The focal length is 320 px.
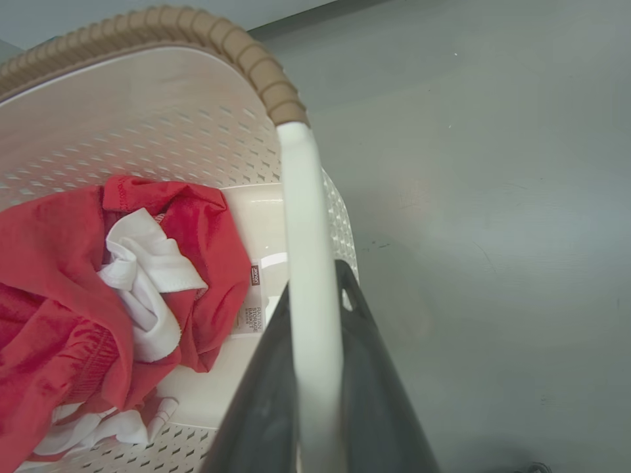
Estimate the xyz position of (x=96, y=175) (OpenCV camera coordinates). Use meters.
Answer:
(-0.144, -0.040, 0.223)

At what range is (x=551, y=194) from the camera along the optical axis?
0.318 meters

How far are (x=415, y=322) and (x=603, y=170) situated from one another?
24.2 cm

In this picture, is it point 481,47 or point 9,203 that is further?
point 481,47

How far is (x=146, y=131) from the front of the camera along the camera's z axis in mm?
185

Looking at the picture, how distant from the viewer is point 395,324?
1.168 ft

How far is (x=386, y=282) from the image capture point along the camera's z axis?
36.8 cm

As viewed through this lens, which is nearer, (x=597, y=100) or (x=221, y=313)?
(x=221, y=313)

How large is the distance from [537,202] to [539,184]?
0.061 feet

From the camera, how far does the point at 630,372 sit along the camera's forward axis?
264mm

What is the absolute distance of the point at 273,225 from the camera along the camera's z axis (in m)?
0.247

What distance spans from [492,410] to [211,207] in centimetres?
33.0

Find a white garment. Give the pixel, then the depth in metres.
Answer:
(144, 282), 0.192 metres

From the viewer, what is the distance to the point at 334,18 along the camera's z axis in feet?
1.457

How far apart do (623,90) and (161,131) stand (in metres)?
0.414

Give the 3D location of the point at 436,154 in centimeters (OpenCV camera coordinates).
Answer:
(13.9, -9.4, 37.2)

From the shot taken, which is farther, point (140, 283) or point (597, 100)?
point (597, 100)

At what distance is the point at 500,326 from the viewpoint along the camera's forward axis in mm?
313
